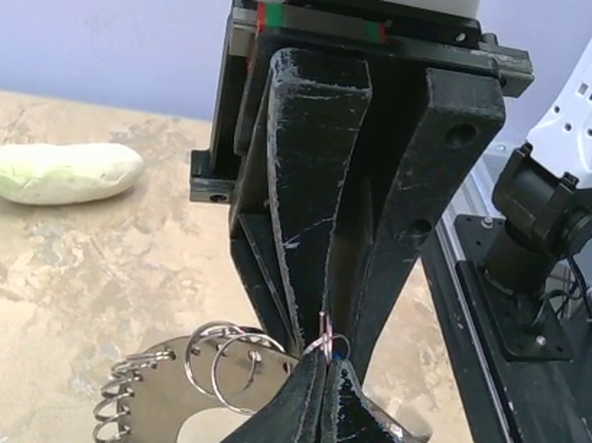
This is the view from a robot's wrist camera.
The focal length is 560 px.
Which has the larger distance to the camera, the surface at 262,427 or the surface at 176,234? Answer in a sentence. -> Comparing how far the surface at 262,427 and the surface at 176,234 are from the camera, the farther is the surface at 176,234.
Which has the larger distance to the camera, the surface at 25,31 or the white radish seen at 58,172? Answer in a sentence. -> Comparing how far the surface at 25,31 and the white radish seen at 58,172 are from the camera, the farther is the surface at 25,31.
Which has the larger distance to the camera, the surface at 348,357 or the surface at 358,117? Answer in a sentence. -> Comparing how far the surface at 348,357 and the surface at 358,117 are from the camera, the farther is the surface at 348,357.
